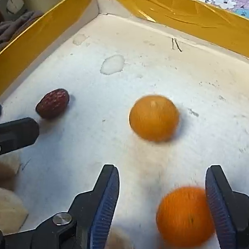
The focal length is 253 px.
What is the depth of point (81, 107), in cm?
19.6
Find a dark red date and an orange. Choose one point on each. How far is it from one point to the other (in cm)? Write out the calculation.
Dark red date: pixel (52, 102), depth ≈ 18.5 cm
Orange: pixel (154, 118), depth ≈ 15.5 cm
Gap across the image ≈ 8.1 cm
Depth gap = 18.5 − 15.5 = 3.0 cm
Distance = √(gap across the image² + depth gap²) = √(8.1² + 3.0²) = 8.6 cm
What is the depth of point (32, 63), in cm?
22.1
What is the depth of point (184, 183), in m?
0.155
